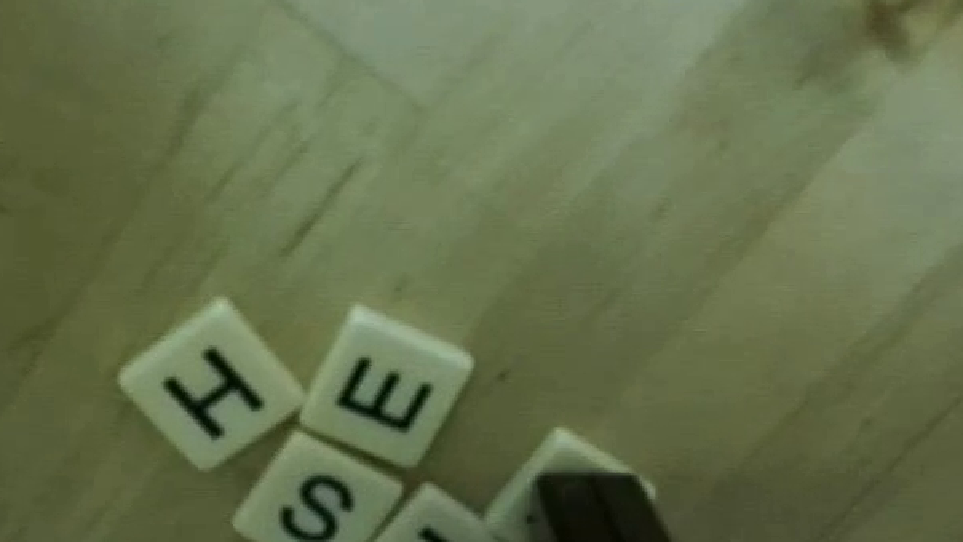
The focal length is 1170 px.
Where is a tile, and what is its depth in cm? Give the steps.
Pixel: (208, 381)
Edges: (168, 333), (254, 440)
Apparent size = √((254 − 168)² + (440 − 333)²) = 137 px
Physical size ≈ 1.9 cm
Distance from the camera = focal length × physical size / apparent size = 1170 × 1.9 / 137 = 16.2 cm
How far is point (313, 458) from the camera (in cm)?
16.7
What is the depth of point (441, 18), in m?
0.142
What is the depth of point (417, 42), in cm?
14.3
